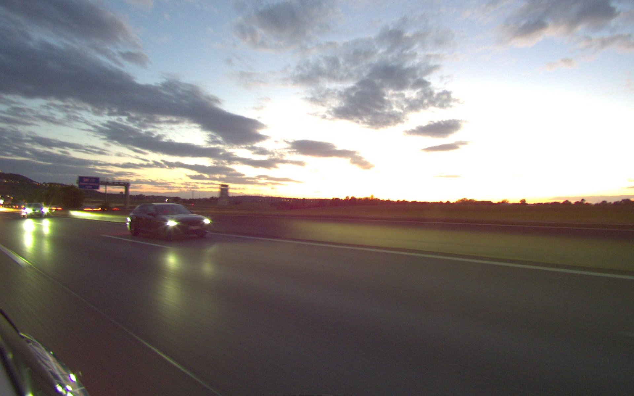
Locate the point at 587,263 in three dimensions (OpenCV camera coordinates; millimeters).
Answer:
(5867, 1382, 7020)

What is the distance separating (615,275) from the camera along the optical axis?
6.21m

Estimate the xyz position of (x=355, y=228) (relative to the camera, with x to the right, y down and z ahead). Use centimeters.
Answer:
(147, 106, 1127)

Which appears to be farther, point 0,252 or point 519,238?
point 0,252

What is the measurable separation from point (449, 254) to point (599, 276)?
3138 millimetres

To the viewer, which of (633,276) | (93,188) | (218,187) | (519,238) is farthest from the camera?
(93,188)

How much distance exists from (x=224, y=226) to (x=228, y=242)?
4.34m

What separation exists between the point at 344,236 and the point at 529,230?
5459 mm

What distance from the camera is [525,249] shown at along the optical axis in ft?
25.9

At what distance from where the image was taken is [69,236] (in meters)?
15.3

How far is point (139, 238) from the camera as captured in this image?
13888mm

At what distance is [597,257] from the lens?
7.03 m

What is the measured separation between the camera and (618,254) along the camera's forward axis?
22.5ft

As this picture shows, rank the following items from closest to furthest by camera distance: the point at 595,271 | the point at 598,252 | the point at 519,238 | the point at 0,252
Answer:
the point at 595,271, the point at 598,252, the point at 519,238, the point at 0,252

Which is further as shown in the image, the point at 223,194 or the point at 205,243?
the point at 223,194

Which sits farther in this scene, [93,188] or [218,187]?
[93,188]

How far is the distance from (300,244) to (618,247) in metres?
8.21

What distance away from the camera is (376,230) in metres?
10.7

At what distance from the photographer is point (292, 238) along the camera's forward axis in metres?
13.0

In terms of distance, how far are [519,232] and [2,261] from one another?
13140 mm

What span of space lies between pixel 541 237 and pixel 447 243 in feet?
7.11

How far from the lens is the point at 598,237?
7100 mm

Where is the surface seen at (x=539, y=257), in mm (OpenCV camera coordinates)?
(5281, 1374, 7642)
